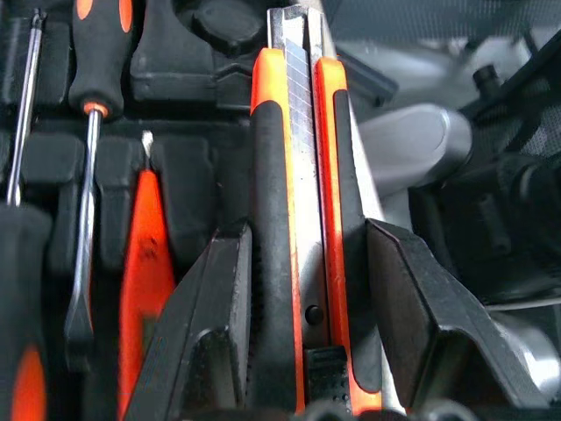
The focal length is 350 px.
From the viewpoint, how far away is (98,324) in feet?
0.36

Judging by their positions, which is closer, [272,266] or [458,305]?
[458,305]

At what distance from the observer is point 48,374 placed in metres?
0.10

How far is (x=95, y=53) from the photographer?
141 mm

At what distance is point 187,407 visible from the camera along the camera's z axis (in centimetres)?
5.2

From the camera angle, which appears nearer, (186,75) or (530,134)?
(186,75)

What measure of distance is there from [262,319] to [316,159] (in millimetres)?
50

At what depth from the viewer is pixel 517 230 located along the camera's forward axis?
291 millimetres

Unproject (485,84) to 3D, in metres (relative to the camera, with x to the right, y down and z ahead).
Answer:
(0.304, -0.188, 0.508)

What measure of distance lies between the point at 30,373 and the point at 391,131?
364 millimetres

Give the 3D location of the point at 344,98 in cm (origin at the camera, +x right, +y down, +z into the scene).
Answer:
(2.1, -3.6, 11.2)

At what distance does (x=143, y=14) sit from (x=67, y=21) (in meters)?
0.03

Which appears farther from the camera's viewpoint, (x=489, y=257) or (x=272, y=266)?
(x=489, y=257)

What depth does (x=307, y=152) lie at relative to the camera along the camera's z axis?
0.11 metres

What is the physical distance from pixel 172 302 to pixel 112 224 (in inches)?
2.71

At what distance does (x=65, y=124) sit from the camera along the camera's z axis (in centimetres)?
13.9

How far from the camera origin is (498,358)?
0.05 m

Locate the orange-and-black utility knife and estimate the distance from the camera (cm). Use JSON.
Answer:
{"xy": [299, 211], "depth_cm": 9.9}

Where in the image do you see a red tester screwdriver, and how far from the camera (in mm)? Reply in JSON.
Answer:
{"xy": [144, 253], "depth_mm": 117}
